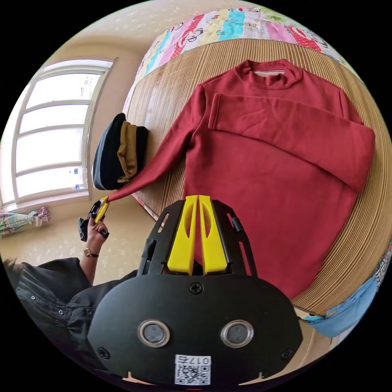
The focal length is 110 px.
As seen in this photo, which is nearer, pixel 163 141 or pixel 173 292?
pixel 173 292

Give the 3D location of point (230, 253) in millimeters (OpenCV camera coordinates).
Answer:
(22, 33, 66)

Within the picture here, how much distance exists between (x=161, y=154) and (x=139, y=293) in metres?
0.470

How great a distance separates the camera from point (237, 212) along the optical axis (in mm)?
291

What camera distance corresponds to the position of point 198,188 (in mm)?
356

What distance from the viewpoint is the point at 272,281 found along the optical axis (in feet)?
0.749

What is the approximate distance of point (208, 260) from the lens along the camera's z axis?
63mm

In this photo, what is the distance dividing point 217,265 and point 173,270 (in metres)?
0.026

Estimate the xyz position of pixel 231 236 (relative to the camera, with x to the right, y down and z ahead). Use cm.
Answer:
(2.5, 2.6, 7.6)

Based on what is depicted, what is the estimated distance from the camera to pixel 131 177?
56.2 cm

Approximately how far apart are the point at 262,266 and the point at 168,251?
31.4 centimetres

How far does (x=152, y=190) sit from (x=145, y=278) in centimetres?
56.3

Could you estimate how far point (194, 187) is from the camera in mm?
364

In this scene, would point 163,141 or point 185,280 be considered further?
point 163,141

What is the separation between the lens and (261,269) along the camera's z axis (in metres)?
0.256

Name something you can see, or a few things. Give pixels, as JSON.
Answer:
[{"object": "red long sleeve shirt", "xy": [269, 179]}, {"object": "striped bamboo mat", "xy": [228, 53]}]

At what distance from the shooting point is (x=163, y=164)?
1.380 ft
